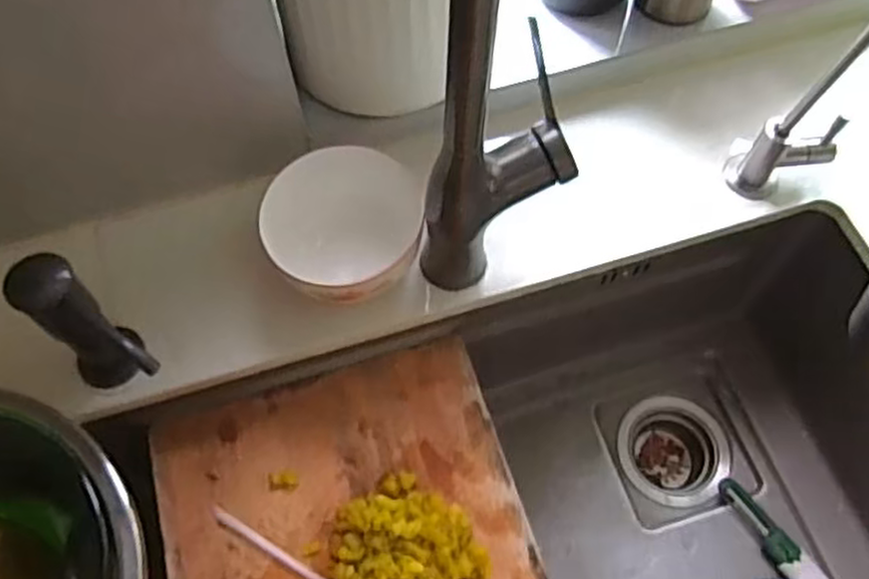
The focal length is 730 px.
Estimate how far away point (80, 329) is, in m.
0.451
